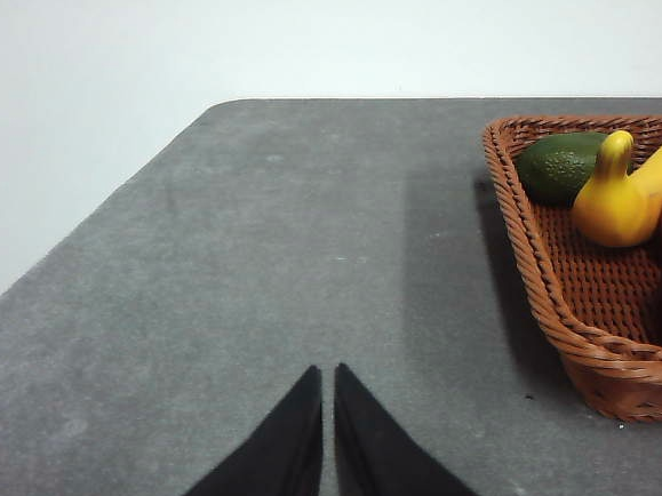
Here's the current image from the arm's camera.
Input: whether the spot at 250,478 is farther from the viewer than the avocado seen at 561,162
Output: No.
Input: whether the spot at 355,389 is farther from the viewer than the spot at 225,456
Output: No.
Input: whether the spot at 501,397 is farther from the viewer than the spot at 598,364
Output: Yes.
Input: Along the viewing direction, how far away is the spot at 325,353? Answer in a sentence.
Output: That's 29.7 cm.
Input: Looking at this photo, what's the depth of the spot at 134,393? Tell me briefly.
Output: Estimated at 27.7 cm.
